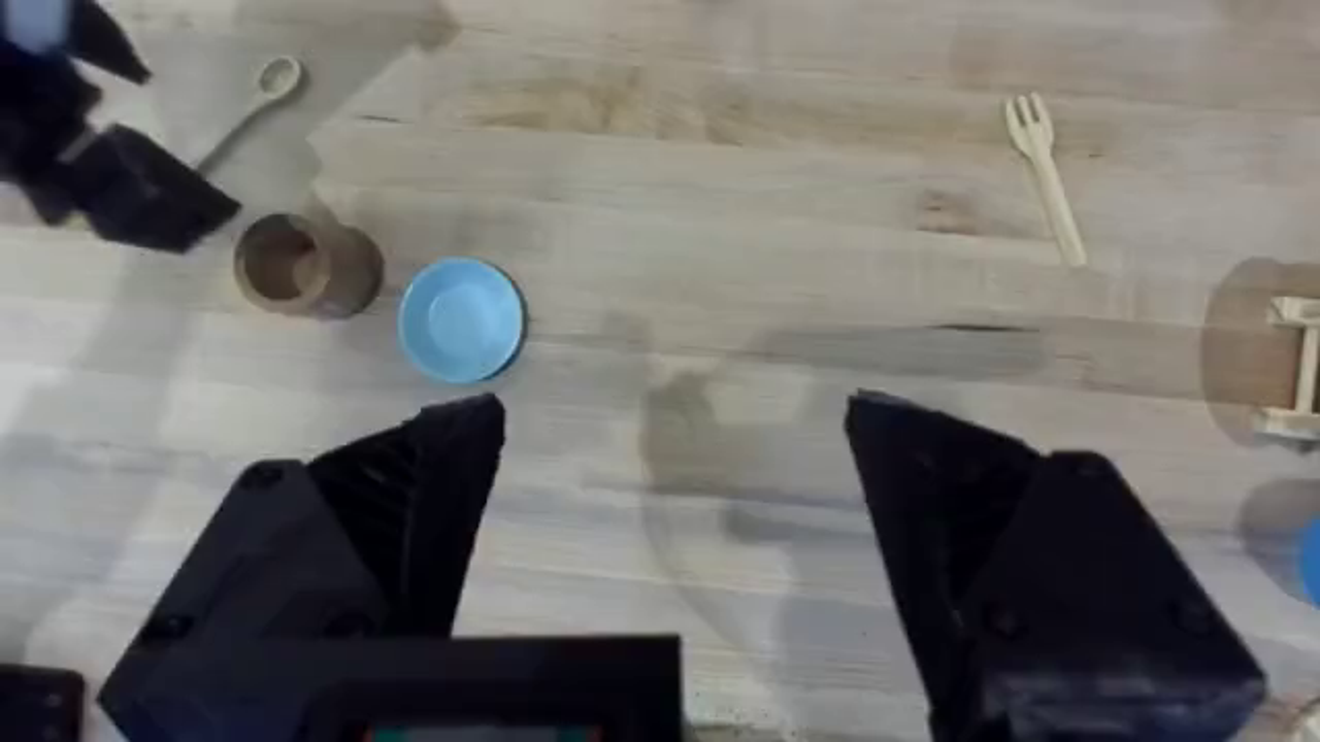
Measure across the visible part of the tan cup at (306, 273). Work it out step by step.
Real span ~ 5.3 cm
Opposite edges: (298, 314), (317, 224)
Span in the image = sqrt((317 - 298)**2 + (314 - 224)**2) = 92 px
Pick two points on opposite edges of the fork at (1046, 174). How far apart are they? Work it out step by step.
Real span ~ 11.4 cm
Opposite edges: (1020, 95), (1077, 267)
Span in the image = sqrt((1077 - 1020)**2 + (267 - 95)**2) = 181 px
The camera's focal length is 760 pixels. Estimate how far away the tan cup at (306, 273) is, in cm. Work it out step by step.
Distance from the camera = focal length * real span / span in the image = 760 * 5.3 / 92 = 43.8 cm
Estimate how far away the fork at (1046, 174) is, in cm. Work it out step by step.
Distance from the camera = focal length * real span / span in the image = 760 * 11.4 / 181 = 47.9 cm
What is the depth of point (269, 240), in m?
0.440
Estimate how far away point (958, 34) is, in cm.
48.0
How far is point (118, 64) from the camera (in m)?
0.347
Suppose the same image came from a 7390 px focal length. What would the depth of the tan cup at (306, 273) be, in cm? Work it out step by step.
Distance from the camera = focal length * real span / span in the image = 7390 * 5.3 / 92 = 425.7 cm
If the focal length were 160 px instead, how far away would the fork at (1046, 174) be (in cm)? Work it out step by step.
Distance from the camera = focal length * real span / span in the image = 160 * 11.4 / 181 = 10.1 cm
